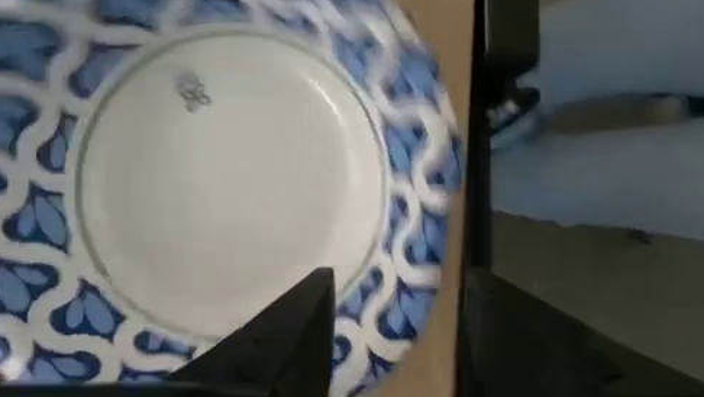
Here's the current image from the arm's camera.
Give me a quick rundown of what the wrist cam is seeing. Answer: A white plate or shallow dish with a blue and white patterned rim fills the left side, resting on a tan surface. Dark gripper fingers come in from the bottom edge. The right side is blurry, with light blue fabric and a greyish-brown area below it.
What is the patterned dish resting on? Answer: A tan, wood-coloured surface.
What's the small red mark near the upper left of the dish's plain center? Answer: There's a small mark there, but it's grey, not red.
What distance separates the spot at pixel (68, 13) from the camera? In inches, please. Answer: The spot at pixel (68, 13) sits 6.7 inches from the camera.
